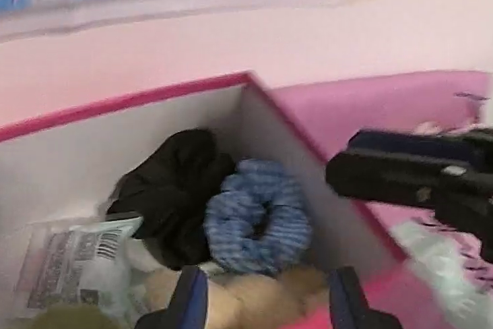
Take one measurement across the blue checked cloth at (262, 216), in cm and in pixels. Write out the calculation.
Actual span ≈ 6.3 cm
Edge pixels: (206, 214), (307, 219)
Apparent span = √((307 − 206)² + (219 − 214)²) = 101 px
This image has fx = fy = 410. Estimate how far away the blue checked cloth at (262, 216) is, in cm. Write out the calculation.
Depth = focal length × actual span ÷ apparent span = 410 × 6.3 ÷ 101 = 25.6 cm
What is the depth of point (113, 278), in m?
0.220
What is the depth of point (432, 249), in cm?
32.4
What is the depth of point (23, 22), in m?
0.202
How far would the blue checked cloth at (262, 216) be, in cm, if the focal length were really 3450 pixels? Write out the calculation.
Depth = focal length × actual span ÷ apparent span = 3450 × 6.3 ÷ 101 = 215.2 cm
